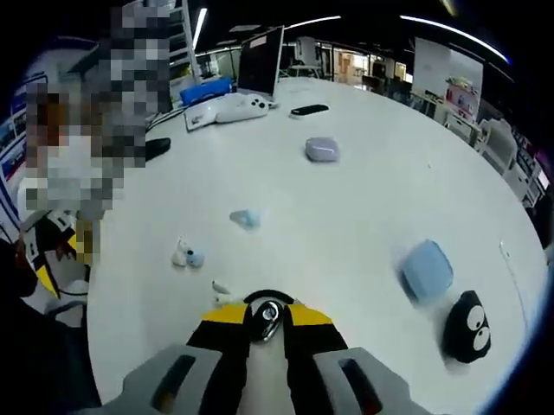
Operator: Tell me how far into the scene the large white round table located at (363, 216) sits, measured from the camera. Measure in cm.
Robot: 17.7cm.
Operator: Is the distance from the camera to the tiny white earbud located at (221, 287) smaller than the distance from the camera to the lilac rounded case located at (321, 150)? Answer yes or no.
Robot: Yes.
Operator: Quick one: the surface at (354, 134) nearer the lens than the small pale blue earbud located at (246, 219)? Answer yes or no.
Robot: No.
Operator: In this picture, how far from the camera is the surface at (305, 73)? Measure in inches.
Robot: 165.3in.
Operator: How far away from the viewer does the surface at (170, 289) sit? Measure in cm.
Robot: 14.1cm.
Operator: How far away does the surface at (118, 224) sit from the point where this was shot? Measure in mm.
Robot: 205mm.
